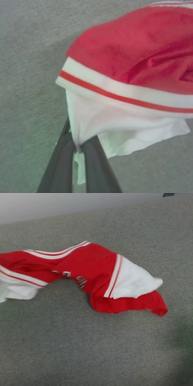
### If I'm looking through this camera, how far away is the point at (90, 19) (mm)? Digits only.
149

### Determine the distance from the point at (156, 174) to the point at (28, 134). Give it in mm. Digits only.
134

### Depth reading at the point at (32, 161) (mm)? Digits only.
122

